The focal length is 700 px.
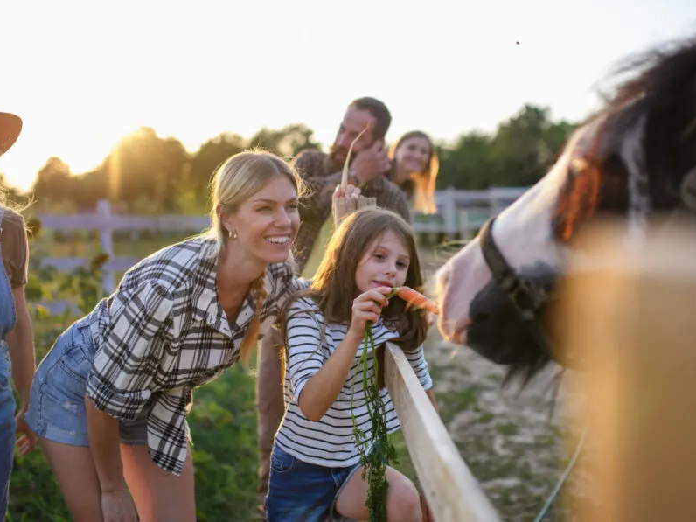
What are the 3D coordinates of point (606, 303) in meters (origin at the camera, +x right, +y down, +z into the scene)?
(0.24, 0.04, 0.64)

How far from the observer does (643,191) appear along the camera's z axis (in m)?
2.09

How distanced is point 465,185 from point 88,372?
1020 inches

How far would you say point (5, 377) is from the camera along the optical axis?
2.38 metres

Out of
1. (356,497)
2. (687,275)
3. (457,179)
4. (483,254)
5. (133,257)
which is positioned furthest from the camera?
(457,179)

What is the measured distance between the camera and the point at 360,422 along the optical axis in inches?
89.1

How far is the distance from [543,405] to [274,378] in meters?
3.21

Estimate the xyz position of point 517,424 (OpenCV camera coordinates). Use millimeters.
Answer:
(1300, 1256, 5324)

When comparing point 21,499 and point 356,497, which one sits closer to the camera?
point 356,497

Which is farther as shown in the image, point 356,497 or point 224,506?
point 224,506

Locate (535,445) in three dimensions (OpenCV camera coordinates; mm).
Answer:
(1303, 1282, 4812)

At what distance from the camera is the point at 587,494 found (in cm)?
360

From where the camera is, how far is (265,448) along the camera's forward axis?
11.2 ft

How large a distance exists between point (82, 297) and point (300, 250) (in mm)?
2762

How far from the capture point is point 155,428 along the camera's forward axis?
92.6 inches

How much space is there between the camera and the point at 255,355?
23.4 feet

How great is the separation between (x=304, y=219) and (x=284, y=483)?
174cm

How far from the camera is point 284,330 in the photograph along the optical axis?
91.7 inches

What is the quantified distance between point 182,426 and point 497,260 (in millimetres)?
1222

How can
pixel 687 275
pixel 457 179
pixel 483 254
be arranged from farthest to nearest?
pixel 457 179 > pixel 483 254 > pixel 687 275

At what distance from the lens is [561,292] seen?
2322 mm

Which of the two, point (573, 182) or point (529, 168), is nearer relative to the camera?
point (573, 182)

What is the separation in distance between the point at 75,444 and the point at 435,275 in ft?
4.55
